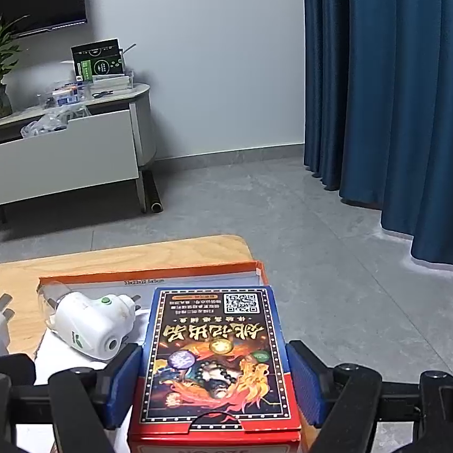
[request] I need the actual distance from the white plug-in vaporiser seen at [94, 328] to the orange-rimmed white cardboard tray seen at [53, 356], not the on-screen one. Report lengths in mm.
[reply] About 72 millimetres.
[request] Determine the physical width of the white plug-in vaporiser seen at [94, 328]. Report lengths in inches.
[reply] About 2 inches.
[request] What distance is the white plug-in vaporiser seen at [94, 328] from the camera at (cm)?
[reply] About 32 centimetres.
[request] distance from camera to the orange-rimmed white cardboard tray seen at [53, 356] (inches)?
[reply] About 14 inches.
